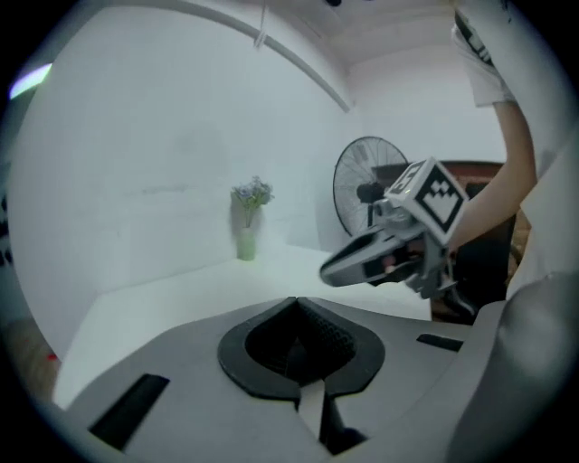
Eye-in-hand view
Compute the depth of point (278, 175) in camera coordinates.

661 mm.

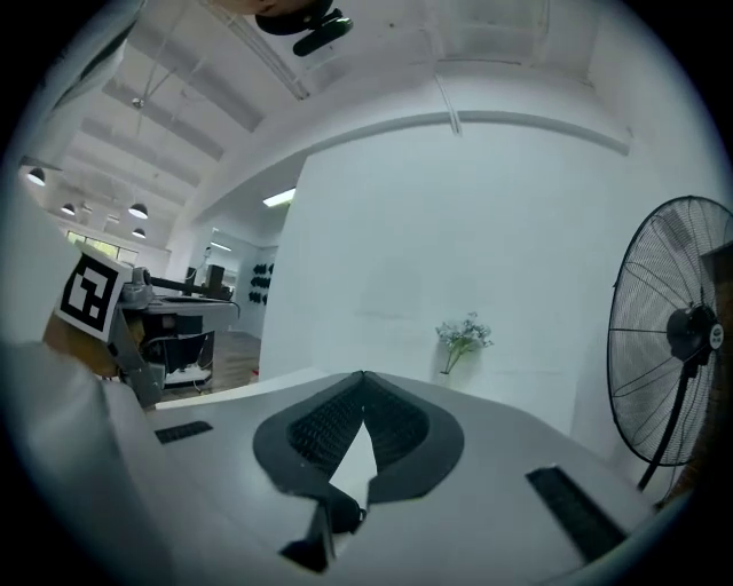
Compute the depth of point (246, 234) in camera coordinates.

4270 mm.

